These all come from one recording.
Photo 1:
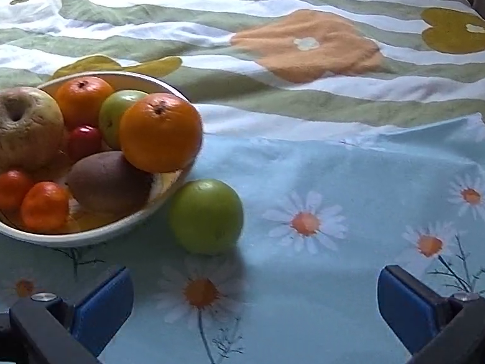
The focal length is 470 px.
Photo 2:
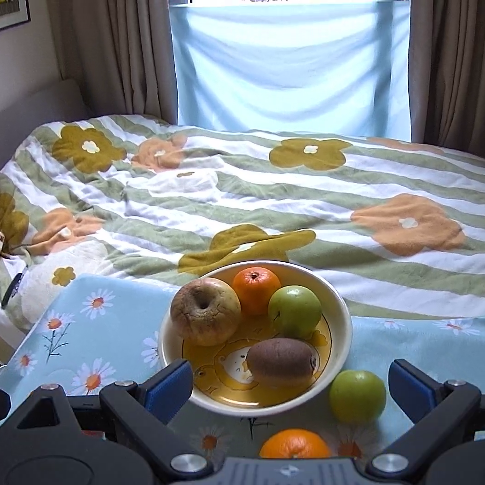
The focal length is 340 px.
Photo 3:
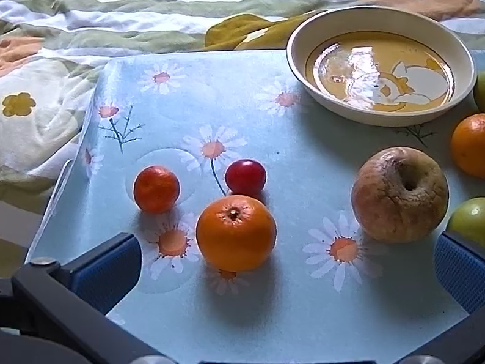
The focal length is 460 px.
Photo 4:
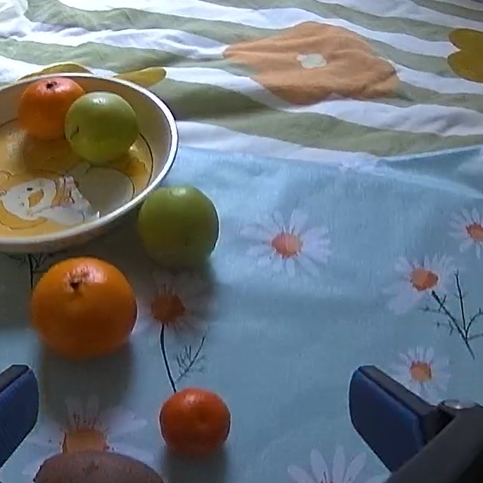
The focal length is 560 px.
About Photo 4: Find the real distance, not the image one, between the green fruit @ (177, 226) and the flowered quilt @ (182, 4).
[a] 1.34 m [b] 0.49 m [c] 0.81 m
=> [c]
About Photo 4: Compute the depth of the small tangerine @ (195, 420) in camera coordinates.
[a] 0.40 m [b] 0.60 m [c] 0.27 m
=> [c]
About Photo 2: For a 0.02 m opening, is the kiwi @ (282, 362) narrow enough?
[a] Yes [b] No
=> [b]
